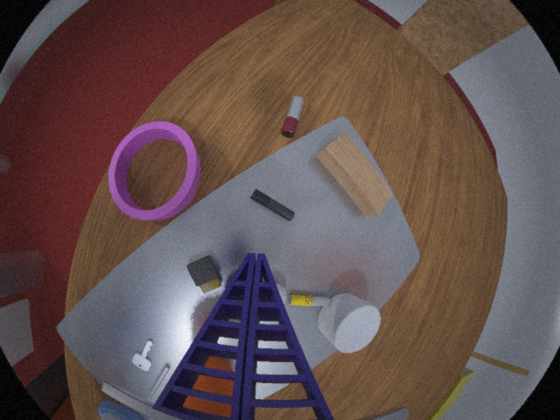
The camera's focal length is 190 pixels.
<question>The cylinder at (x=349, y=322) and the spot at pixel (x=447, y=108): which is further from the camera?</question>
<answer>spot at pixel (x=447, y=108)</answer>
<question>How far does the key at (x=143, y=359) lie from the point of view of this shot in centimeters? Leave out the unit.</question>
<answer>13.5</answer>
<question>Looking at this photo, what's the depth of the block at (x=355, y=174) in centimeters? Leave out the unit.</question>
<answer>18.7</answer>
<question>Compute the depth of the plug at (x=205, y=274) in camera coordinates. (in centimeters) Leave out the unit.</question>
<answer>15.8</answer>
